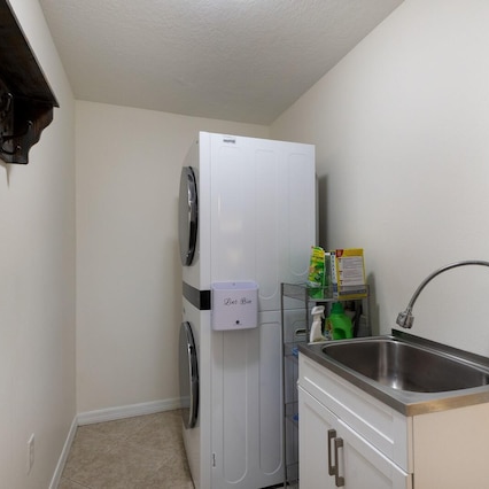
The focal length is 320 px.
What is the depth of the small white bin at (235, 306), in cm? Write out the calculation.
Edge pixels: (234, 282), (234, 330)
Real size ≈ 25.2 cm
Size in pixels = 330 − 282 = 48 px
Depth = focal length × real size / size in pixels = 320 × 25.2 / 48 = 168.0 cm
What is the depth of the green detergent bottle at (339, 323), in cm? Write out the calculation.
Edge pixels: (336, 302), (341, 339)
Real size ≈ 20.5 cm
Size in pixels = √((341 − 336)² + (339 − 302)²) = 37 px
Depth = focal length × real size / size in pixels = 320 × 20.5 / 37 = 177.3 cm
